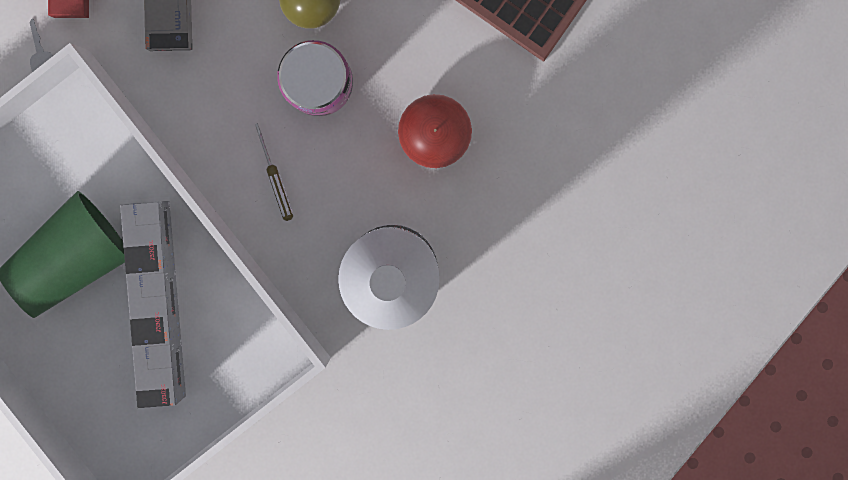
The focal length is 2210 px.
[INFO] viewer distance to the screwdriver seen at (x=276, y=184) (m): 2.14
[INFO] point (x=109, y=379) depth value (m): 2.16
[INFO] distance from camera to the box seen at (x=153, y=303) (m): 2.06
